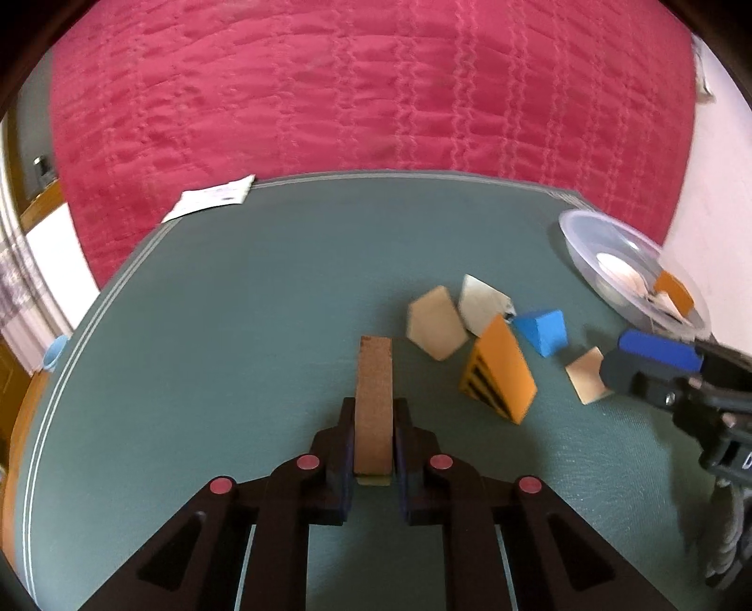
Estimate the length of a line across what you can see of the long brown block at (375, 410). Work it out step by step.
True span ≈ 1.4 cm
Edges: (354, 410), (394, 411)
Apparent span = √((394 − 354)² + (411 − 410)²) = 40 px
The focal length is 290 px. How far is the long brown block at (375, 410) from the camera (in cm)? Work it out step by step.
Depth = focal length × true span / apparent span = 290 × 1.4 / 40 = 10.2 cm
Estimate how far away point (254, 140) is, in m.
0.383
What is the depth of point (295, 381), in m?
0.158
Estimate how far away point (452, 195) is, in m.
0.360
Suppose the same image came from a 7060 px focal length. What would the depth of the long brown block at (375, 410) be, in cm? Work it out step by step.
Depth = focal length × true span / apparent span = 7060 × 1.4 / 40 = 247.1 cm
